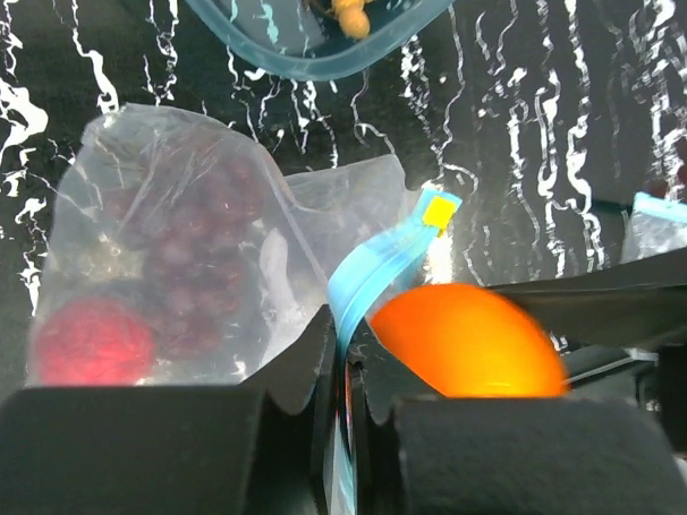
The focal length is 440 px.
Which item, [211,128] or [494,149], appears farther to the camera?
[494,149]

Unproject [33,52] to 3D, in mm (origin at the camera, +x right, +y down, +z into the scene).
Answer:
(-207, -137, 294)

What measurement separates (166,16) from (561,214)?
15.55 inches

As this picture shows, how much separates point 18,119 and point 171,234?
0.401ft

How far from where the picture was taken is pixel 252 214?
1.147ft

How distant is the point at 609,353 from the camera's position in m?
0.48

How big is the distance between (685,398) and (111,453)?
0.19 m

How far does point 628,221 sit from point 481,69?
239mm

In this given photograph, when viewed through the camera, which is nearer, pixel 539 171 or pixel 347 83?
pixel 347 83

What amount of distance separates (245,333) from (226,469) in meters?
0.34

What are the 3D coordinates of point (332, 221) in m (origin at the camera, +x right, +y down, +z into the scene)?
(-0.009, -0.030, 0.369)

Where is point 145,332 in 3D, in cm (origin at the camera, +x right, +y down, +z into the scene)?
(-15.1, 5.7, 33.7)

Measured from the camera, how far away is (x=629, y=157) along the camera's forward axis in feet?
1.54

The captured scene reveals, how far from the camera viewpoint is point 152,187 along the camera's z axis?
12.81 inches

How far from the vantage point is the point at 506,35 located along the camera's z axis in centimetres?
40.6

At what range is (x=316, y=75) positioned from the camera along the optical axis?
35.5 cm

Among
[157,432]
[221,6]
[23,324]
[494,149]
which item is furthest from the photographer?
[494,149]

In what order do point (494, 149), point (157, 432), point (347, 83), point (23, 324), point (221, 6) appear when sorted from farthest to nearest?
point (494, 149)
point (347, 83)
point (221, 6)
point (23, 324)
point (157, 432)

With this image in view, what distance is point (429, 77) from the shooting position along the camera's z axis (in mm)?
386

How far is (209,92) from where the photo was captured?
33.1 centimetres

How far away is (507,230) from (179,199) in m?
0.30

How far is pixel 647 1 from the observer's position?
45.6 cm
